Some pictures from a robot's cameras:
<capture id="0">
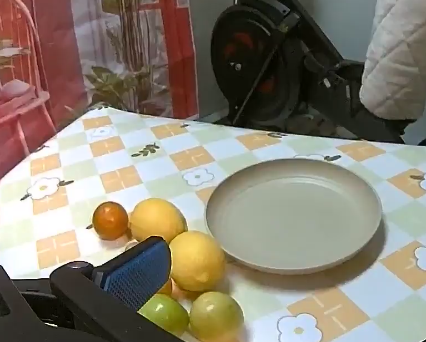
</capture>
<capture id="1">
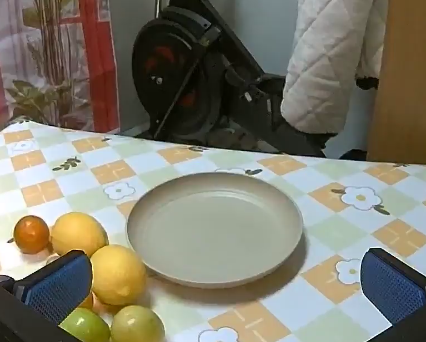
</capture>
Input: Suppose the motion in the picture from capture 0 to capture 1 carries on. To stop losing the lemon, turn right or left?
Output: left
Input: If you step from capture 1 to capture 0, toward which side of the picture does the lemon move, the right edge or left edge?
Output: right edge
